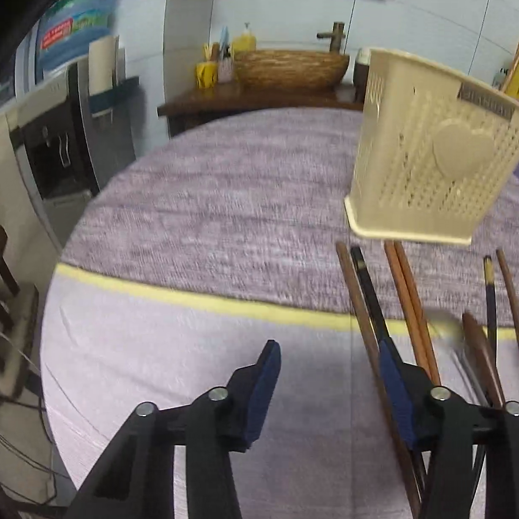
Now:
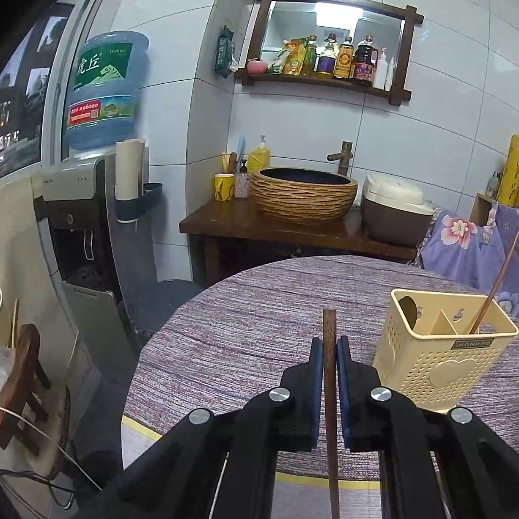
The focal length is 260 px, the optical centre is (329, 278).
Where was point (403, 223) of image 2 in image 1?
hidden
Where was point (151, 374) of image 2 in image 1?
[94, 214]
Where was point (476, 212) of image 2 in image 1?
hidden
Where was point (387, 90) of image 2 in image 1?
out of view
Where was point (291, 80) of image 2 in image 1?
out of view
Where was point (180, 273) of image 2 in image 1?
hidden
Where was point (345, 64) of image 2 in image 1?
out of view
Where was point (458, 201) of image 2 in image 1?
hidden
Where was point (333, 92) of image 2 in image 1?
out of view
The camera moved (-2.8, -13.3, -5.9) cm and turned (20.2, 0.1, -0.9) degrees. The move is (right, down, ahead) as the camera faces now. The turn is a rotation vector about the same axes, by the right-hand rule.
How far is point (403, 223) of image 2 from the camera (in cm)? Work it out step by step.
Same point in image 1: hidden, so can't triangulate
Depth ≈ 75.7 cm
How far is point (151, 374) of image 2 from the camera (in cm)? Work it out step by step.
Same point in image 1: (94, 214)
Lens distortion: too large to triangulate
Depth ≈ 27.0 cm
